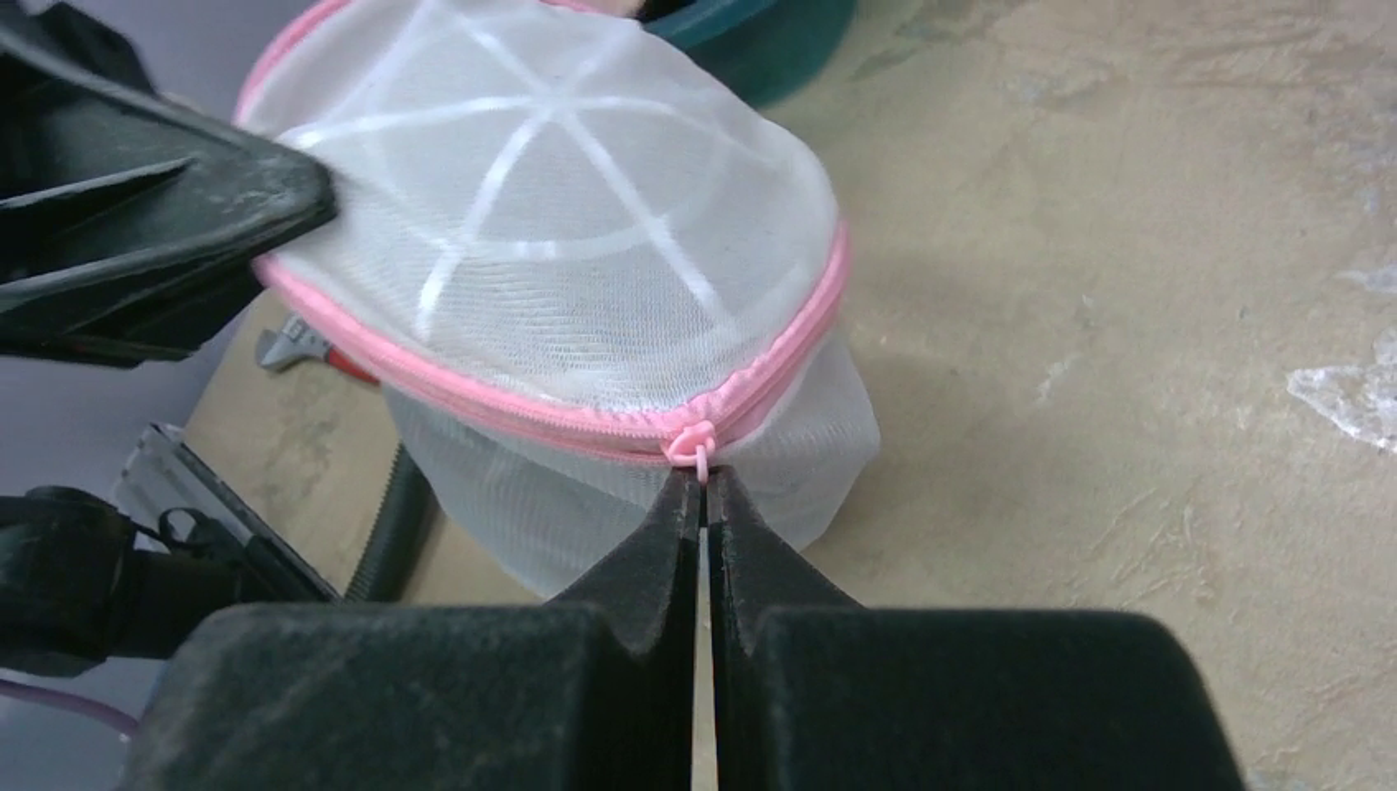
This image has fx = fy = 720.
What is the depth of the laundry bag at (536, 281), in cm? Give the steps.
Real span ≈ 12.5 cm
Edge pixels: (306, 319), (845, 232)
Span in the image = √((845 − 306)² + (319 − 232)²) = 546 px
Distance = focal length × real span / span in the image = 720 × 12.5 / 546 = 16.5 cm
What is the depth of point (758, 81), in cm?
36.0
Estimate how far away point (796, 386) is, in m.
0.158
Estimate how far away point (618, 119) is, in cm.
17.0
